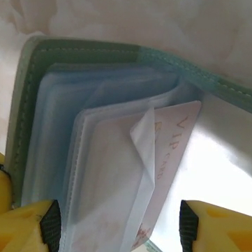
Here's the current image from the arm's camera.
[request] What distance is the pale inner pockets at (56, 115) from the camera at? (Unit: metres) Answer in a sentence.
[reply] I'd say 0.076m.
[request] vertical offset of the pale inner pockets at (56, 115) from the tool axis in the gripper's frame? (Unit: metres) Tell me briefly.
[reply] About 0.038m up.
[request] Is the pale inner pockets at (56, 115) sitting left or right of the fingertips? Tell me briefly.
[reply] Left for the pale inner pockets at (56, 115).
